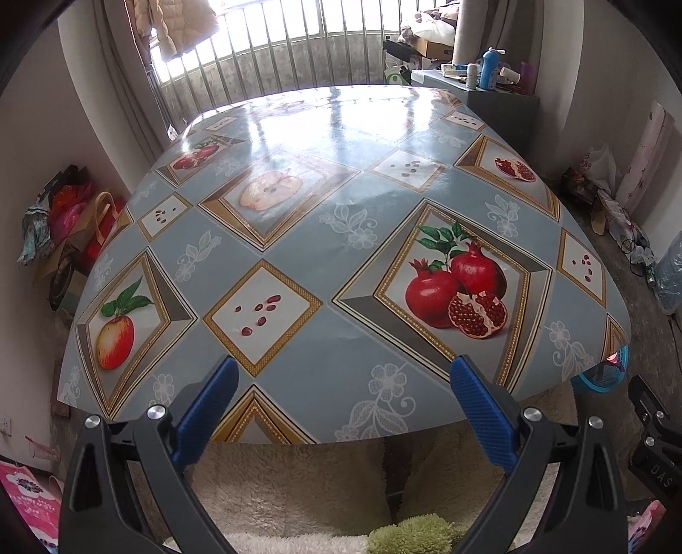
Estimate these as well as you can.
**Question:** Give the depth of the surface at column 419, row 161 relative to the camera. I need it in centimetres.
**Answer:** 25.8 centimetres

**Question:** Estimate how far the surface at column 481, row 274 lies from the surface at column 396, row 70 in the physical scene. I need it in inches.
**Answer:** 86.3 inches

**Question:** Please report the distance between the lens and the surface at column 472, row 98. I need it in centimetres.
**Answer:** 67.7 centimetres

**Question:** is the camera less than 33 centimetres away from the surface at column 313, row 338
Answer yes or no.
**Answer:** Yes

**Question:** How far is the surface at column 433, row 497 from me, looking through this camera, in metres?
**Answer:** 0.169 metres

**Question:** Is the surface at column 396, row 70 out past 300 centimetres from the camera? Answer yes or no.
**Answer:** No

